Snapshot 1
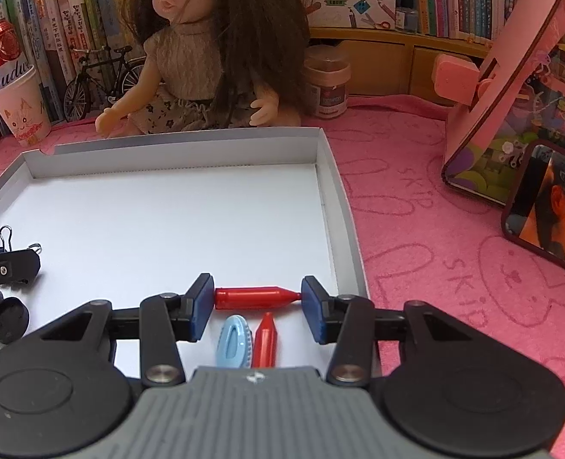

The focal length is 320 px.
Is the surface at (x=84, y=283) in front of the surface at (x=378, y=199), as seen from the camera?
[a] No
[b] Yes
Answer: [b] Yes
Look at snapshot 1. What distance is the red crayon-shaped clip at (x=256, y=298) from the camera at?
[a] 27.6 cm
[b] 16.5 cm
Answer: [b] 16.5 cm
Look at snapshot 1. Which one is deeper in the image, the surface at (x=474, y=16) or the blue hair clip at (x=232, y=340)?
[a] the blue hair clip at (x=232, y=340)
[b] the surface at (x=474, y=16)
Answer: [b] the surface at (x=474, y=16)
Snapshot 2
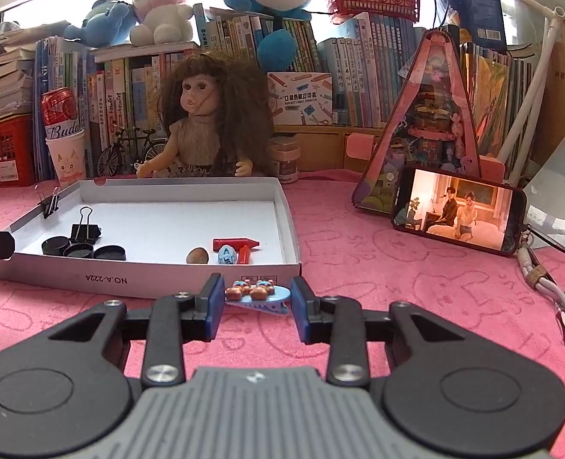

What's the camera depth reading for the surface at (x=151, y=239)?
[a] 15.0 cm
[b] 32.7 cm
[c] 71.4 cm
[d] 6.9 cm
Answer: [b] 32.7 cm
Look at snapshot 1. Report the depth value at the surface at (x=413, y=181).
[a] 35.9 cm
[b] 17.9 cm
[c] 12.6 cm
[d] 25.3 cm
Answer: [d] 25.3 cm
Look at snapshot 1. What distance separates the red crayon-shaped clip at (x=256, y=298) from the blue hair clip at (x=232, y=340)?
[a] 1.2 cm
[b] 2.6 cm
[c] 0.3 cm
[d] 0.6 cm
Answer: [b] 2.6 cm
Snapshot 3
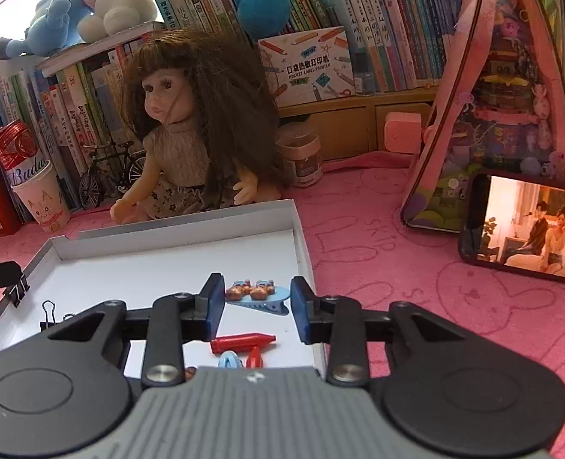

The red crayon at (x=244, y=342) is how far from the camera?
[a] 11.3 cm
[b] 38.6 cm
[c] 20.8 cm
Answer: [c] 20.8 cm
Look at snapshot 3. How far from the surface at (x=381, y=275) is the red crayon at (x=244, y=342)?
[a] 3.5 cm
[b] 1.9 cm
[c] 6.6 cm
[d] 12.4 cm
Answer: [d] 12.4 cm
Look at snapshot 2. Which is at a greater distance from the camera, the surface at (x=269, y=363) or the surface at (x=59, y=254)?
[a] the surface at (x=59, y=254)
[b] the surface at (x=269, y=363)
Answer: [a] the surface at (x=59, y=254)
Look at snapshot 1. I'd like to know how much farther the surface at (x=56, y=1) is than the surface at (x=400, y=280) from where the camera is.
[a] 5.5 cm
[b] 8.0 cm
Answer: [b] 8.0 cm
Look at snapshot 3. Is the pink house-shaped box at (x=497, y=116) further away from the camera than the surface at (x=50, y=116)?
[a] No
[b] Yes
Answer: [a] No
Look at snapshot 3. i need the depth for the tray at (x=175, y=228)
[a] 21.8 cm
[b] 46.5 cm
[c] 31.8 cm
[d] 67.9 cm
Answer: [c] 31.8 cm
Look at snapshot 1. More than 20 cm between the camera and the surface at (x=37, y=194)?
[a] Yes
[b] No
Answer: [a] Yes
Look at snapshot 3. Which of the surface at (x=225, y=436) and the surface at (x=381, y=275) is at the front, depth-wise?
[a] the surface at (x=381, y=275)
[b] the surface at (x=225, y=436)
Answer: [b] the surface at (x=225, y=436)
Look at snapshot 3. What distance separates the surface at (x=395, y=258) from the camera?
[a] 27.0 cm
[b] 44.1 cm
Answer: [a] 27.0 cm
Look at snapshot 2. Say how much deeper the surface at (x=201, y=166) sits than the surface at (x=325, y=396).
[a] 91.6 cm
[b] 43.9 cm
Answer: [b] 43.9 cm
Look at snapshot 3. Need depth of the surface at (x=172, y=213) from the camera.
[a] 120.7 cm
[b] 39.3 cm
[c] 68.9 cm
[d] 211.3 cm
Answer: [b] 39.3 cm
